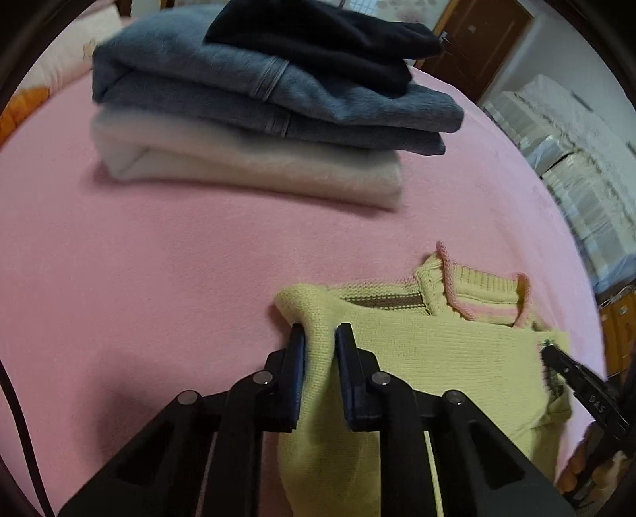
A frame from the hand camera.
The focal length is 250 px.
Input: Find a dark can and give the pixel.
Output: I'd need a view that shows the dark can, and this one doesn't.
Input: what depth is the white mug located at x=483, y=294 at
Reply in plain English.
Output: I'd need a view that shows the white mug, and this one doesn't.
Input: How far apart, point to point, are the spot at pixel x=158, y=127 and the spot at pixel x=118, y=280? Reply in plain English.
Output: distance from the spot at pixel x=158, y=127 to the spot at pixel x=118, y=280 is roughly 99 millimetres
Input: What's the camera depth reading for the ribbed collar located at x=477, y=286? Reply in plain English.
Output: Relative to the camera, the ribbed collar located at x=477, y=286 sits at a depth of 165 millimetres.
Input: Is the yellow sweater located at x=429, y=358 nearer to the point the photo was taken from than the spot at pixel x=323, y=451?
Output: Nope
